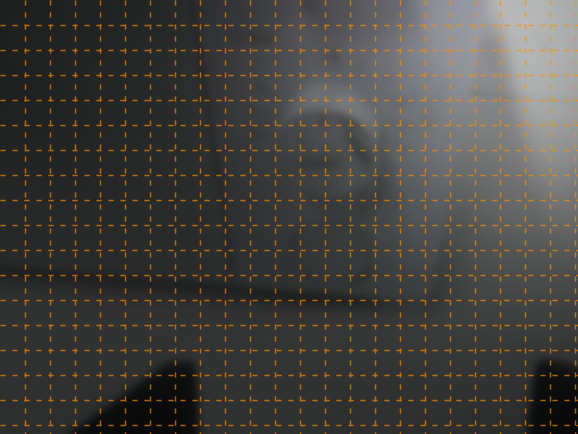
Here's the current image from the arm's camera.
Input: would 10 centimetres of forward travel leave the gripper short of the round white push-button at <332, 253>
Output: yes
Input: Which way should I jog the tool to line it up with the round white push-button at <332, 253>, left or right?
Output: left
